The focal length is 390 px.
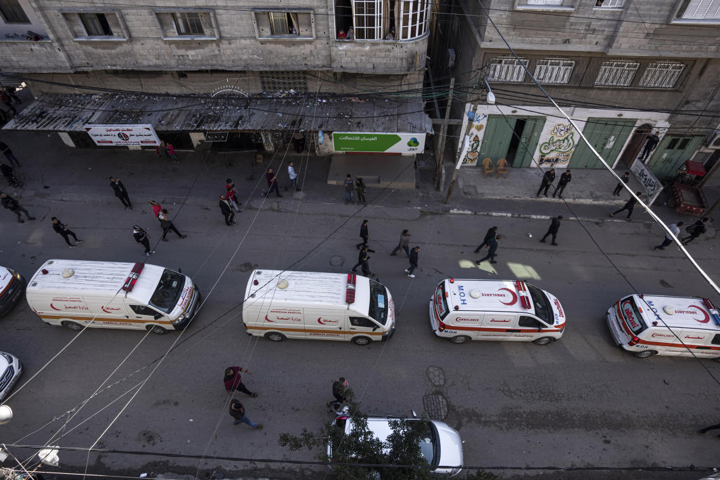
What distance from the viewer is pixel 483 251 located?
1535 centimetres

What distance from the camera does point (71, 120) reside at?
16428 mm

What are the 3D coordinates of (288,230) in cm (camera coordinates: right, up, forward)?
(-288, 36, 1587)

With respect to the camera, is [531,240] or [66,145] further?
[66,145]

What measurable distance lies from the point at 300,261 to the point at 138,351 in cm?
582

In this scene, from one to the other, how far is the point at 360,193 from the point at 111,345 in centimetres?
1024

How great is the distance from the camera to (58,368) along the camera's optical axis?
1143cm

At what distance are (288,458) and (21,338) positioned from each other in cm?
913

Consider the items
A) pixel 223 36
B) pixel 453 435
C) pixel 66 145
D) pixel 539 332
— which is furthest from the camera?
pixel 66 145

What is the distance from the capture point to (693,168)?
17.4 metres

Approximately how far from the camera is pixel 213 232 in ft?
51.6

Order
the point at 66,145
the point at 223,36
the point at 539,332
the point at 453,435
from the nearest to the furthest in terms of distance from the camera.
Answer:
1. the point at 453,435
2. the point at 539,332
3. the point at 223,36
4. the point at 66,145

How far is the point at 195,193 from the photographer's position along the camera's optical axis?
1756 centimetres

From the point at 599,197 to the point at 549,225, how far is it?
351 centimetres

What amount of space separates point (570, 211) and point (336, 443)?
15.1 m

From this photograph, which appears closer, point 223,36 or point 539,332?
point 539,332

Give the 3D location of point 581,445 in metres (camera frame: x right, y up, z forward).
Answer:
(5.90, -5.47, 10.08)

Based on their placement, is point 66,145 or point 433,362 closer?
point 433,362

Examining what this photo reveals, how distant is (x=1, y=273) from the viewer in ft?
41.5

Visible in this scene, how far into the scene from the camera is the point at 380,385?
1117cm

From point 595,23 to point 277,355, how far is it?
53.9 ft

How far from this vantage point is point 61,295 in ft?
36.3

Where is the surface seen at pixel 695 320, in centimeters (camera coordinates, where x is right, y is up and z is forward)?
(987, -238, 1109)
